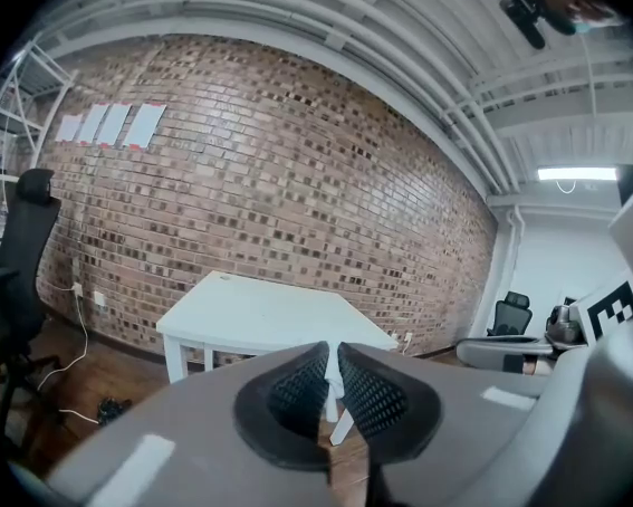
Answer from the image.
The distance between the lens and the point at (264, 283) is 936 millimeters.
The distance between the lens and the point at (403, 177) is 1220 millimeters.
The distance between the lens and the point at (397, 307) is 1373 millimeters.
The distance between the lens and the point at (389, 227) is 1228 millimeters.
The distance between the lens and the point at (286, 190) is 964 millimeters.
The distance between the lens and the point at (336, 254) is 1116 millimeters.
